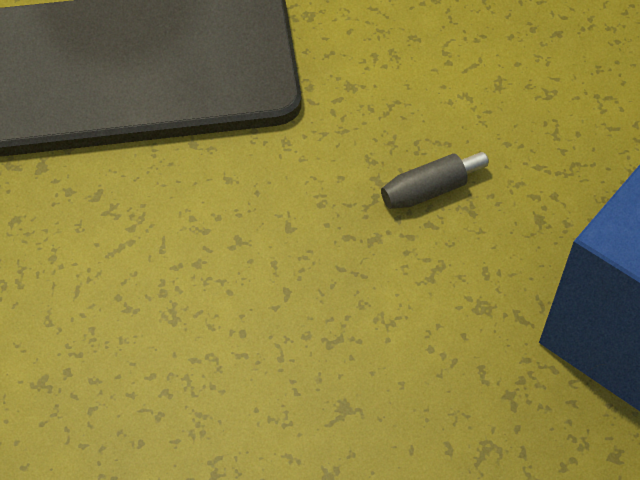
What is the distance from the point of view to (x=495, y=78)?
38.7 centimetres

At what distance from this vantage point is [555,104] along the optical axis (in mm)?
379

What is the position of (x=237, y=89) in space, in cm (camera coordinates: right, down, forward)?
(-3.0, -5.5, 37.5)

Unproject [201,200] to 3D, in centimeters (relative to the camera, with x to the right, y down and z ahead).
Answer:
(-4.1, -1.4, 35.6)

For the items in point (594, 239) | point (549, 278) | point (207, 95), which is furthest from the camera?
point (207, 95)

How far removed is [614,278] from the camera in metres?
0.273

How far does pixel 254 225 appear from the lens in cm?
35.0

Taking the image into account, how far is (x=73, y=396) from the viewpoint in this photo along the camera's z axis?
315 millimetres

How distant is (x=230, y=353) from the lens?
32.2 cm

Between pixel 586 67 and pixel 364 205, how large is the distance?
4.25 inches

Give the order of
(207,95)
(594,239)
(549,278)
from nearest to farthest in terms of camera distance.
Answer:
1. (594,239)
2. (549,278)
3. (207,95)

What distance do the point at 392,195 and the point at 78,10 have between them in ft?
0.495

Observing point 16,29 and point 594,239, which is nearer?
point 594,239

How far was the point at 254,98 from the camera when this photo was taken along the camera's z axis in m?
0.372

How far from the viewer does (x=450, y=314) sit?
32.9cm

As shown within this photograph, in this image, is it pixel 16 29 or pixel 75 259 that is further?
pixel 16 29

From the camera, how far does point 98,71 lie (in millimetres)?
381

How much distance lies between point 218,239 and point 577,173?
0.129 meters

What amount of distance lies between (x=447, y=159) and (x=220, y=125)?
8.3 cm

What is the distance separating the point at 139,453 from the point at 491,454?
0.105 metres

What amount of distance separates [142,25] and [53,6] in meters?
0.038

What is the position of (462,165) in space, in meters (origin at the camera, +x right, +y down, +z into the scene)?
(0.049, -0.026, 0.349)

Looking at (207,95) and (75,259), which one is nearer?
(75,259)
